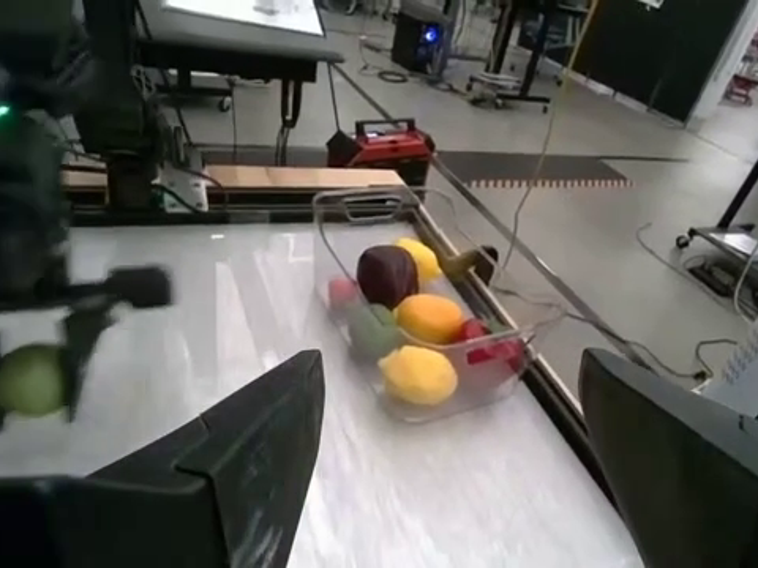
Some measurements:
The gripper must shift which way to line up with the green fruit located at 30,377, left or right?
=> Left, I think.
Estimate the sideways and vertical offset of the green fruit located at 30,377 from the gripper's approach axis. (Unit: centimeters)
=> You'd move 25.2 centimeters left and 11.4 centimeters down.
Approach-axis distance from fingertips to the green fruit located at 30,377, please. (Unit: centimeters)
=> 19.1 centimeters from the fingertips.
